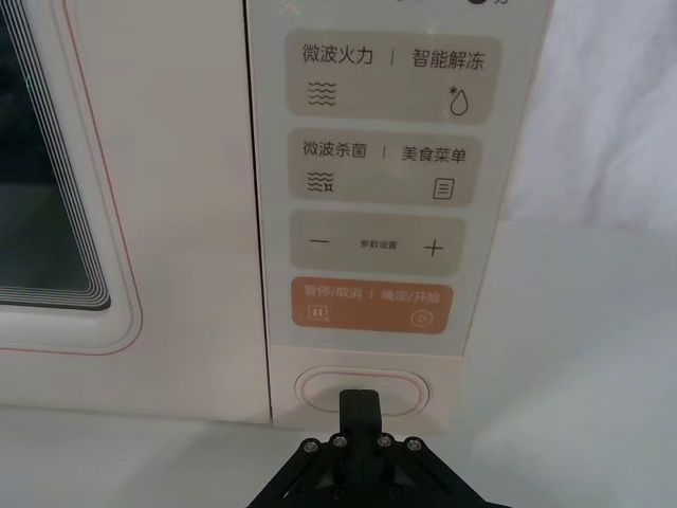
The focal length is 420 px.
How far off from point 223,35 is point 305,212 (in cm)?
5.6

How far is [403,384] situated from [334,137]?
0.351ft

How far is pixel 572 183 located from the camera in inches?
19.17

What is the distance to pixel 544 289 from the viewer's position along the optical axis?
0.326 metres

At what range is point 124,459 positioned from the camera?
0.626 ft

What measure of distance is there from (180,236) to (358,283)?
0.212ft

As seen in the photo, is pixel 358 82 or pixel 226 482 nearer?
pixel 358 82

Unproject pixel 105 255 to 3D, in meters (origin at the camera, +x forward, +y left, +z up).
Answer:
(0.155, 0.087, 0.000)

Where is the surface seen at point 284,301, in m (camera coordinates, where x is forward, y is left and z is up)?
(0.156, 0.020, -0.017)

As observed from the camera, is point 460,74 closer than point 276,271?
Yes

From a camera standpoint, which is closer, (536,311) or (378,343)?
(378,343)

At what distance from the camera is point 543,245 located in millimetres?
387

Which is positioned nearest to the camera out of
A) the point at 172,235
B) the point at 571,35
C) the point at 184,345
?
the point at 172,235

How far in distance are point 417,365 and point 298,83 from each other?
0.115 m

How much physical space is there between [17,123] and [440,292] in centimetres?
15.2

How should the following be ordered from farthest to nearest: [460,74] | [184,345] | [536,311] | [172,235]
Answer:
[536,311]
[184,345]
[172,235]
[460,74]

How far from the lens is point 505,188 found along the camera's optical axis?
0.425 ft

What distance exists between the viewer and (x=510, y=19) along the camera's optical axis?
0.349 feet

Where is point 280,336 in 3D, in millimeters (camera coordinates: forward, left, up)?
(165, 22, -31)

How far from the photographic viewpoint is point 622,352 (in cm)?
26.8

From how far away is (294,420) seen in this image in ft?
0.628

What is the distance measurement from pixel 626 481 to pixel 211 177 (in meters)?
0.228

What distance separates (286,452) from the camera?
19.8 centimetres
